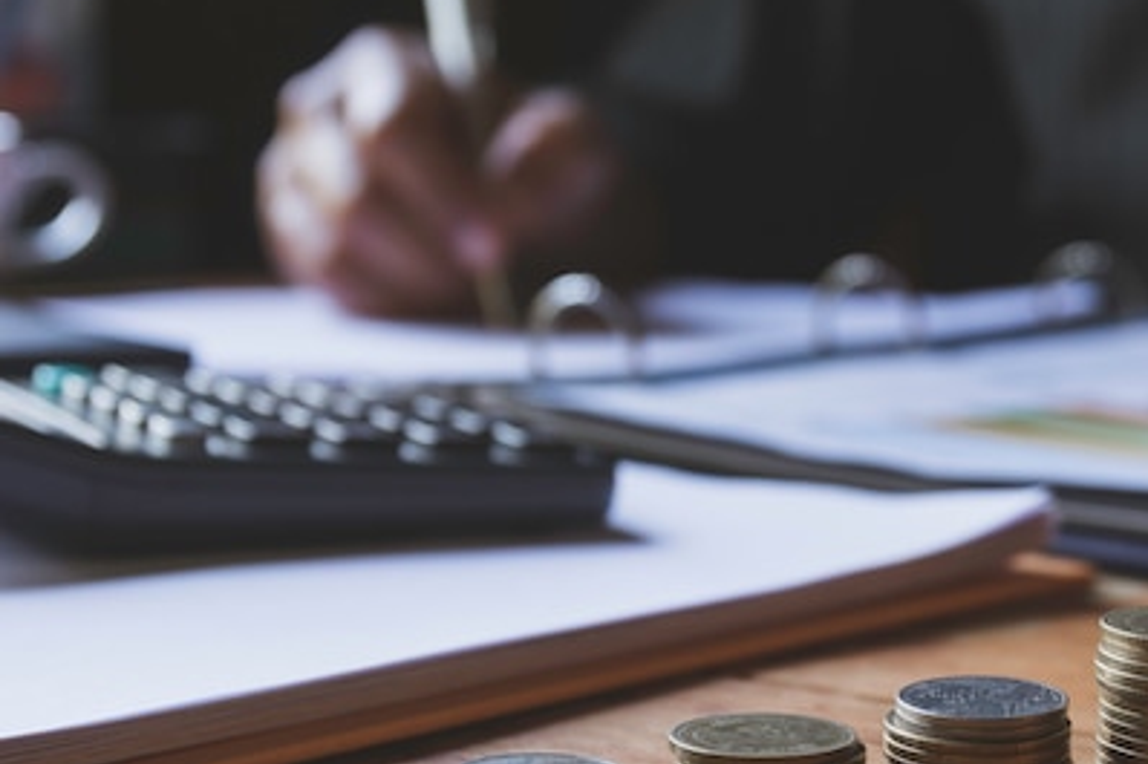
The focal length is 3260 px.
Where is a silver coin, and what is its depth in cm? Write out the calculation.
Location: (762, 739)
Edges: (670, 739), (858, 739)
Size in the image = 858 - 670 = 188 px
Physical size ≈ 2.1 cm
Depth = focal length × physical size / size in the image = 3260 × 2.1 / 188 = 36.4 cm
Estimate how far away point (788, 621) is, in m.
0.44
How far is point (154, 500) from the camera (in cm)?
46.6
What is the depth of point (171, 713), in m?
0.36
